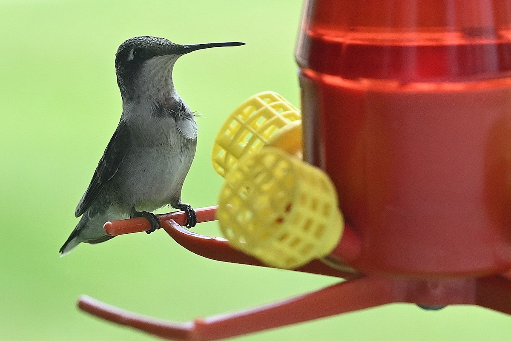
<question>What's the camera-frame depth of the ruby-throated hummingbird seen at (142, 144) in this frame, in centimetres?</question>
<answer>25.2 centimetres</answer>
